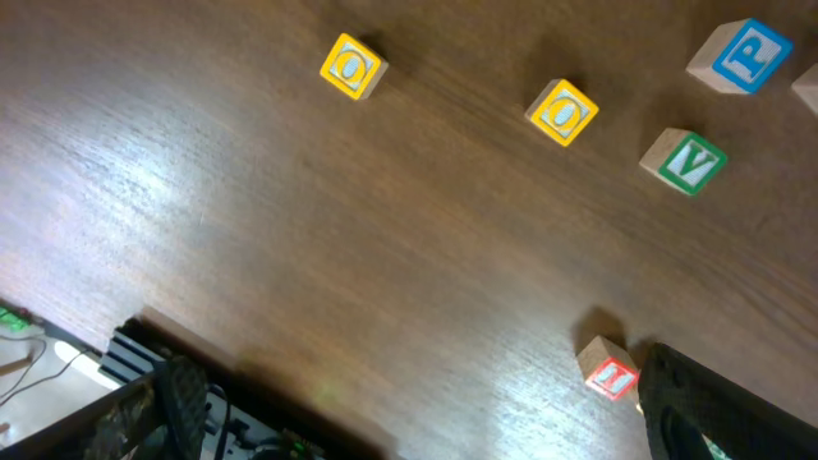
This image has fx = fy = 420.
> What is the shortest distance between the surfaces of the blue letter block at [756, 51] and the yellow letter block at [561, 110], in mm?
Approx. 65 mm
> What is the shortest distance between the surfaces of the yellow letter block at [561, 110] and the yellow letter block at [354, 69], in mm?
Approx. 93 mm
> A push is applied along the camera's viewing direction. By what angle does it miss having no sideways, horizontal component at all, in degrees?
Approx. 20 deg
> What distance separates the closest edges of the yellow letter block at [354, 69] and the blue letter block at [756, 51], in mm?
Approx. 191 mm
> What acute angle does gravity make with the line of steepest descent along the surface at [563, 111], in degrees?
Approx. 89 deg
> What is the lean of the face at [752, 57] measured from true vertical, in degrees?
Approx. 90 deg
